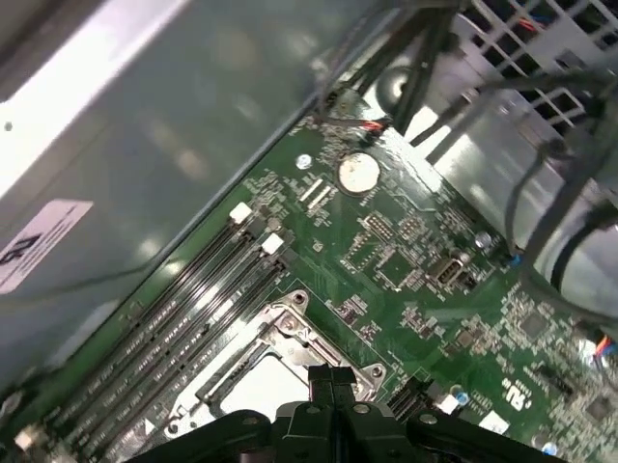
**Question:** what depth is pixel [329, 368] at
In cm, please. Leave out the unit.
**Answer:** 15.1

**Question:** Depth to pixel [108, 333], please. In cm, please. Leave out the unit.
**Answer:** 19.5

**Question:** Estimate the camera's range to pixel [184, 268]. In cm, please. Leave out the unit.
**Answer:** 19.4

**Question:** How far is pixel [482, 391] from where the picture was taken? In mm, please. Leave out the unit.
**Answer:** 202

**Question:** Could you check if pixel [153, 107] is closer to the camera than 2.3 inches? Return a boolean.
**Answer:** False

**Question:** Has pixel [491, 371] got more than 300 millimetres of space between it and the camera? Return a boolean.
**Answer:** False

